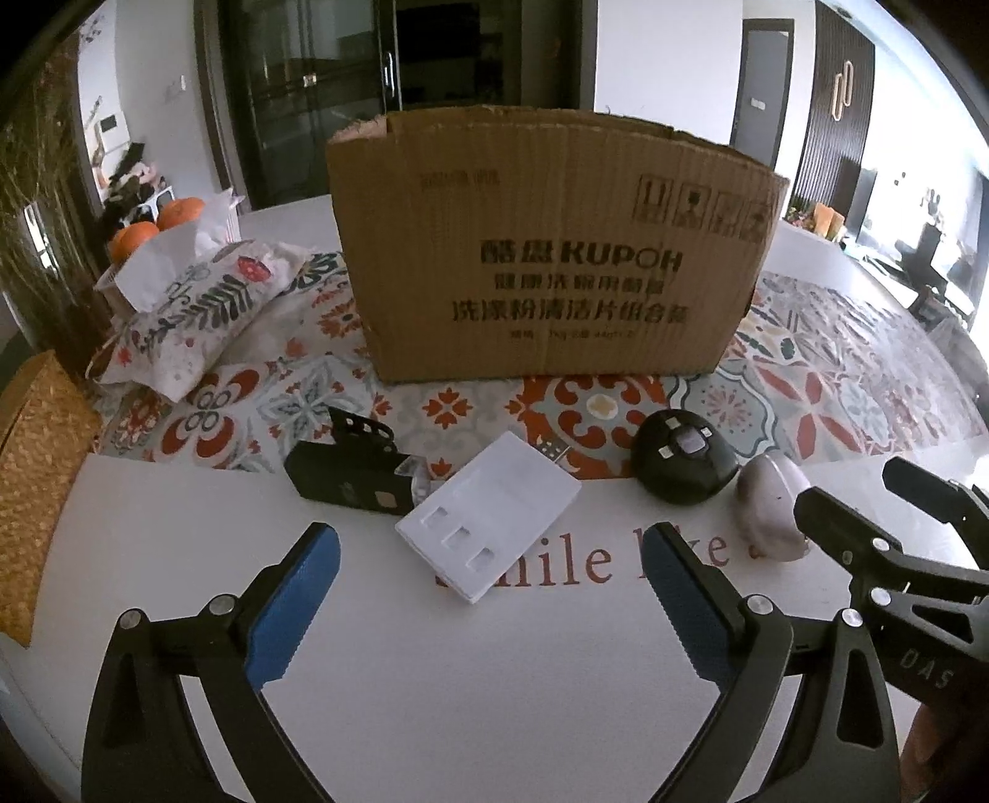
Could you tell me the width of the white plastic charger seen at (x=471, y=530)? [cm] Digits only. 4.7
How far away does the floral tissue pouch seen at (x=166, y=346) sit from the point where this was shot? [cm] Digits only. 20.2
